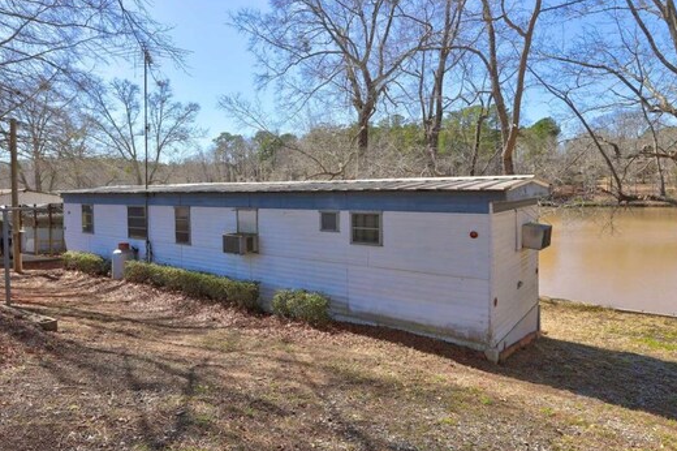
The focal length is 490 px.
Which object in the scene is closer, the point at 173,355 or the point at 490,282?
the point at 173,355

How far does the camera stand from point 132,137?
30.6 meters

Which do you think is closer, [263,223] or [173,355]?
[173,355]

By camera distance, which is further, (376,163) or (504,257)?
(376,163)

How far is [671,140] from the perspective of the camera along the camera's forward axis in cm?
1262

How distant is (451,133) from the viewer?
68.4ft

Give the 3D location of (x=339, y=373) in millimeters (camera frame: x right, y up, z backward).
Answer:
(1, -1645, -5471)

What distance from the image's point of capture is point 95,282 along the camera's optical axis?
11.3 m

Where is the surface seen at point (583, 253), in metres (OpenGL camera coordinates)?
(9.95, -1.14, -20.54)

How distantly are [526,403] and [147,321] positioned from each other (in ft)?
18.8

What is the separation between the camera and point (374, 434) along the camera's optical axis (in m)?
3.84

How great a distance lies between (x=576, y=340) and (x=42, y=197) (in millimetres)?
19449

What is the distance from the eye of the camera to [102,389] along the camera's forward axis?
13.7ft

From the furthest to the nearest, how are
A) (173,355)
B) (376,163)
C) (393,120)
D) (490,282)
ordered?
(393,120) > (376,163) > (490,282) > (173,355)

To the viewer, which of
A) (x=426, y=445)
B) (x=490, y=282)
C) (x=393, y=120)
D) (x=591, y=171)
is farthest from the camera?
(x=393, y=120)

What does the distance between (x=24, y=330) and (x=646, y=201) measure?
13248 mm

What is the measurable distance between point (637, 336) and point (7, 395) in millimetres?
9574

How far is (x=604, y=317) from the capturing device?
10512mm

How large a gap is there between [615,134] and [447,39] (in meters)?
5.53

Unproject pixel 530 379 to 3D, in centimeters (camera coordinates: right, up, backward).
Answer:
(243, -196, -637)

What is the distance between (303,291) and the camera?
8.35 m

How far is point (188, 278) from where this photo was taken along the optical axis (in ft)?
31.9

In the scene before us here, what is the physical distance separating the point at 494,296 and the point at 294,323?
124 inches
